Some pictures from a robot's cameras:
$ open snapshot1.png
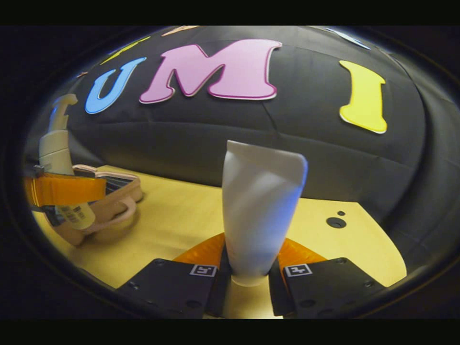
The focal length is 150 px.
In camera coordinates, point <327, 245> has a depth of 20.6cm.
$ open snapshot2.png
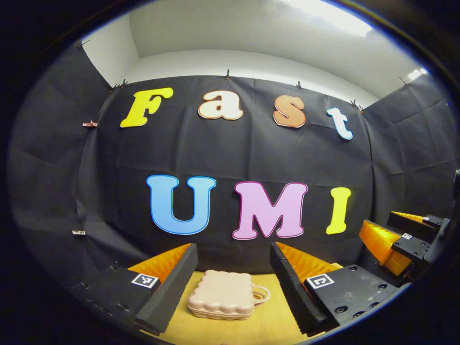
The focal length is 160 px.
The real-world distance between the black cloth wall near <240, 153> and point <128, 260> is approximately 98.3cm.
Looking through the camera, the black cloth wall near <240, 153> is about 74.8cm away.
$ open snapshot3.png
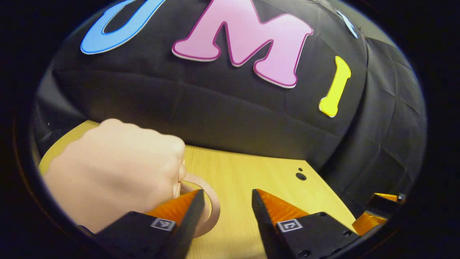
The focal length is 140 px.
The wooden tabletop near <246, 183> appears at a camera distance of 37.6cm.
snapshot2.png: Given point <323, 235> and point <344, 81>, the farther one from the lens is point <344, 81>.
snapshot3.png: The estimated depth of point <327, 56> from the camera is 31.3cm.
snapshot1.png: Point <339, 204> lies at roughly 36.8cm from the camera.
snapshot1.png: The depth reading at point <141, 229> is 21.6cm.
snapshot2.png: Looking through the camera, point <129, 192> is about 67.9cm away.
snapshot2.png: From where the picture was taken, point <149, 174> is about 69.6cm away.
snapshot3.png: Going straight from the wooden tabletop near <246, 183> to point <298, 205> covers 19.6cm.
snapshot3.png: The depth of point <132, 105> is 32.4cm.
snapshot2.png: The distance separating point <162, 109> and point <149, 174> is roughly 42.7cm.
